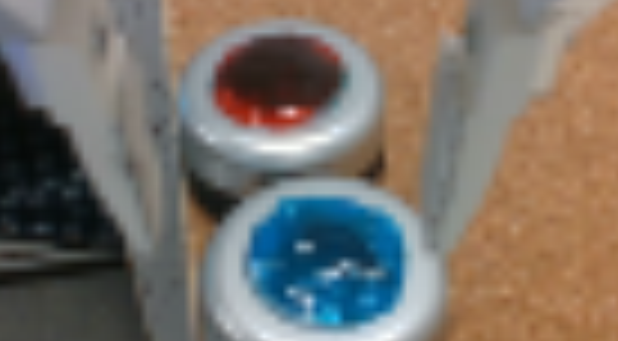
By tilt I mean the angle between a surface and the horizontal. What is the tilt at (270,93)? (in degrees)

8

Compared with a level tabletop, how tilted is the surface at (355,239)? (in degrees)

8

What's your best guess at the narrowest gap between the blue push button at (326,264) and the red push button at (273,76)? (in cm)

4

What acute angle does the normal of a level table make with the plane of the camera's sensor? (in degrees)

47

